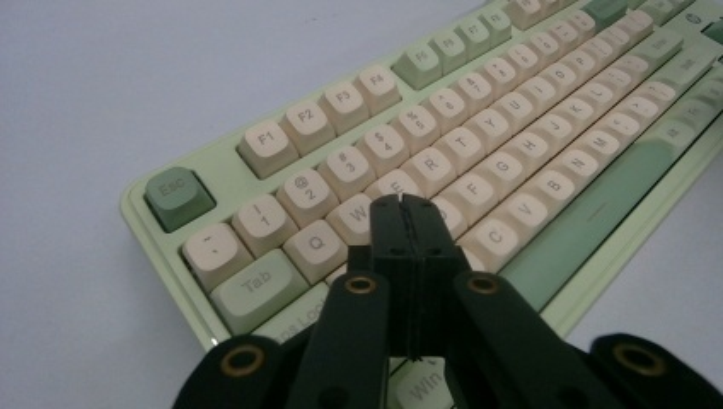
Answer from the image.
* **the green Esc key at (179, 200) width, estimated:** 1.9 cm.
